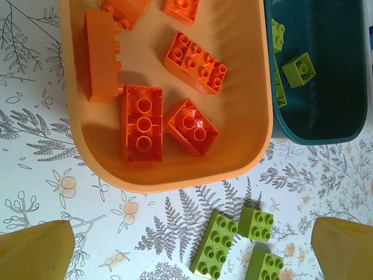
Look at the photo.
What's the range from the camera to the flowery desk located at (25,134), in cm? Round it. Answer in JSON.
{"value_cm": 18}
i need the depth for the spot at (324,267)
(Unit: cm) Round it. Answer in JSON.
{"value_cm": 9}
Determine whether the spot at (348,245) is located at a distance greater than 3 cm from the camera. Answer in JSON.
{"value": true}
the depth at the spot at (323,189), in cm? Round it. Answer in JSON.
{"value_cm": 35}
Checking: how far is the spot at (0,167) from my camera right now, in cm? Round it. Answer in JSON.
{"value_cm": 18}
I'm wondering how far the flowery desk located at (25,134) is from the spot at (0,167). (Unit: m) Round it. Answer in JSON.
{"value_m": 0.03}
